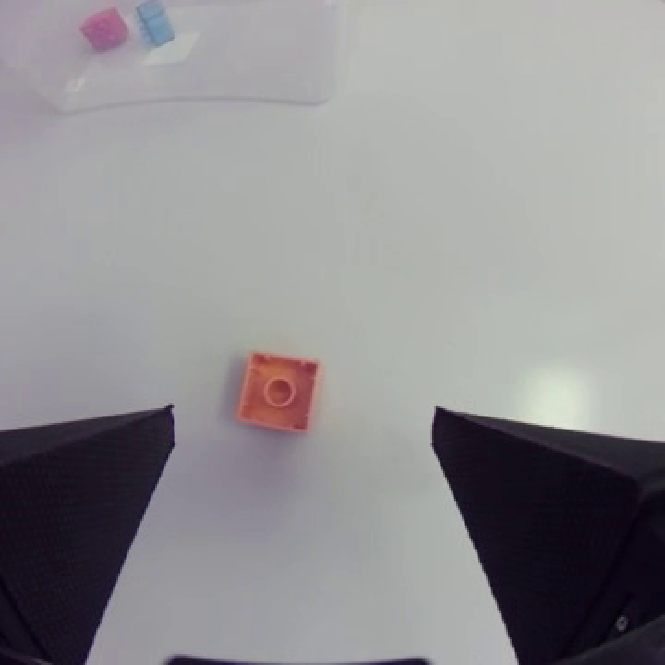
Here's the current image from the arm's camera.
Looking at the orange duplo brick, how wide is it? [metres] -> 0.03 m, roughly.
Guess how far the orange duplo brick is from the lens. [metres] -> Depth: 0.18 m.
